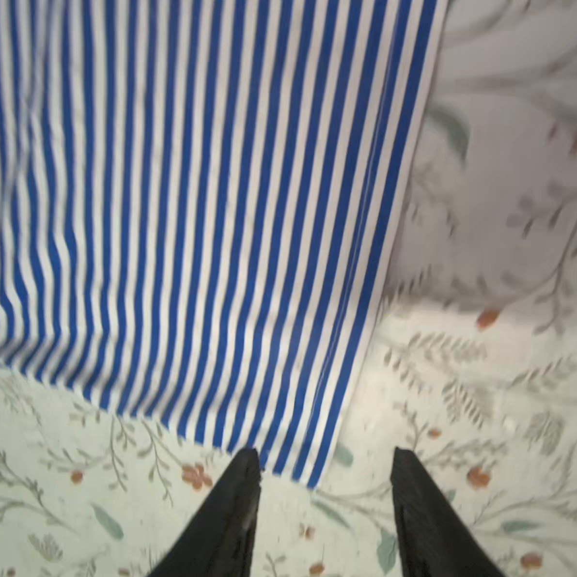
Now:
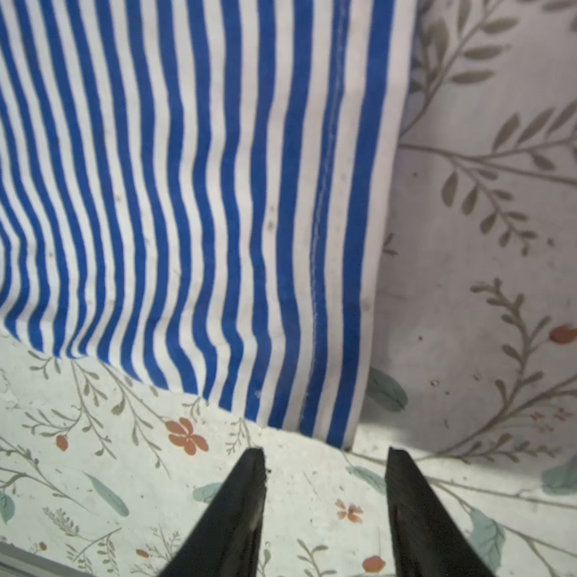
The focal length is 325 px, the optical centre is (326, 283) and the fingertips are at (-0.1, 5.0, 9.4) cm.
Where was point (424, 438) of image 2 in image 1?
[359, 483]
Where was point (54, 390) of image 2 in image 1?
[87, 435]
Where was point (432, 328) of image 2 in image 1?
[371, 422]
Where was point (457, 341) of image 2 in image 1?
[383, 430]
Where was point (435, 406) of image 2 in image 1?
[368, 465]
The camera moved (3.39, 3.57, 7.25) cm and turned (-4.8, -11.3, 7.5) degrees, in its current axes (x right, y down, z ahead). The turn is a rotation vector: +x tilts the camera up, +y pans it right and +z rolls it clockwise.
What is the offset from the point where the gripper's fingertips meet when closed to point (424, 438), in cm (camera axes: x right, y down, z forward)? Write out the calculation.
Same point in image 1: (359, 483)
Lens distortion: small, but non-square pixels can throw off triangulation
Depth ≈ 10.2 cm
Right of the camera ≈ 3.1 cm
Down from the camera ≈ 4.6 cm
From the fingertips = (right, down, depth) - fingertips = (3.1, 4.6, 10.2) - (-0.1, 5.0, 9.4) = (3.2, -0.4, 0.8) cm
Between the fingers? maybe
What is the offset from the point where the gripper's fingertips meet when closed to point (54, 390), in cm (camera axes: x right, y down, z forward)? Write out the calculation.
Same point in image 1: (87, 435)
Lens distortion: small
With the camera's turn undone = (87, 435) rotated by (4.8, 11.3, -7.5) degrees = (197, 411)
Parallax in x = 197 - 54 = 143 px
Pixels from centre = 197 - 326 = -129 px
Depth = (focal length * move right - pixels from centre * move ahead) / parallax = (325 * 3.39 - (-129) * 7.25) / 143 = (1101.75 - (-935.25)) / 143 = 2037 / 143 = 14.2 cm
Right of the camera ≈ -11.9 cm
Down from the camera ≈ 4.4 cm
From the fingertips = (right, down, depth) - fingertips = (-11.9, 4.4, 14.2) - (-0.1, 5.0, 9.4) = (-11.8, -0.6, 4.8) cm
Between the fingers? no
